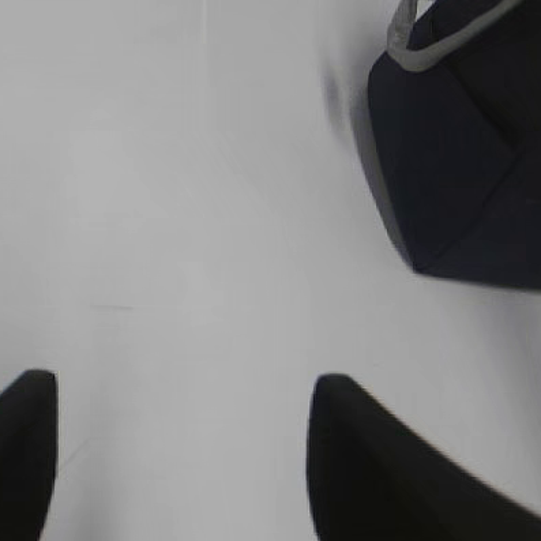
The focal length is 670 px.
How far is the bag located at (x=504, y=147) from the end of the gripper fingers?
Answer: 0.37 m.
